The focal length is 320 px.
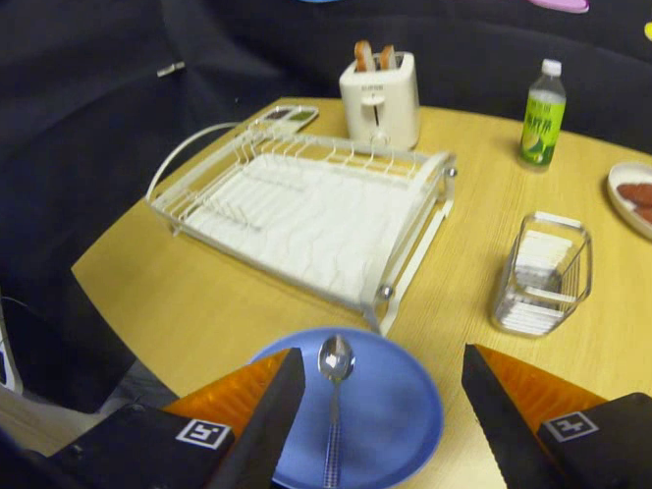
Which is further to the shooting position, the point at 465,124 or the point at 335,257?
the point at 465,124

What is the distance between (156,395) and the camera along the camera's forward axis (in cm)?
110.9

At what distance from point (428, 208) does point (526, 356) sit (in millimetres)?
245

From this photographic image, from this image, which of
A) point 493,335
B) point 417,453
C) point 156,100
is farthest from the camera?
point 156,100

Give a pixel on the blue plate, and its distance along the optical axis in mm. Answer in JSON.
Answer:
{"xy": [386, 430], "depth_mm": 238}

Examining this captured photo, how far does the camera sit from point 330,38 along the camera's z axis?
65.3cm

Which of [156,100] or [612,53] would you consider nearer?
[612,53]

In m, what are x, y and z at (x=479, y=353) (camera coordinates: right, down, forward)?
(0.065, 0.057, 0.123)

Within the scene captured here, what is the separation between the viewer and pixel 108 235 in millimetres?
591

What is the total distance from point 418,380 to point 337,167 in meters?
0.383

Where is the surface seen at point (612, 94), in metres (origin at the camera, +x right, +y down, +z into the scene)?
(0.606, -0.377, 0.414)

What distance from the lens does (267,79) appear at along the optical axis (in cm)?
86.0

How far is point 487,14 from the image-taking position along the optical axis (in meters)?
0.431

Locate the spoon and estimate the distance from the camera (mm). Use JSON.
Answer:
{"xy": [334, 411], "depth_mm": 264}

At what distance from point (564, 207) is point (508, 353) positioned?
0.883ft

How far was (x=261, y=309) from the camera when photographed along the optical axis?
1.238ft

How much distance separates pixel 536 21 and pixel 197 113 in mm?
1044

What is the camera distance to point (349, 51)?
66.4cm

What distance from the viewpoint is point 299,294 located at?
1.249ft
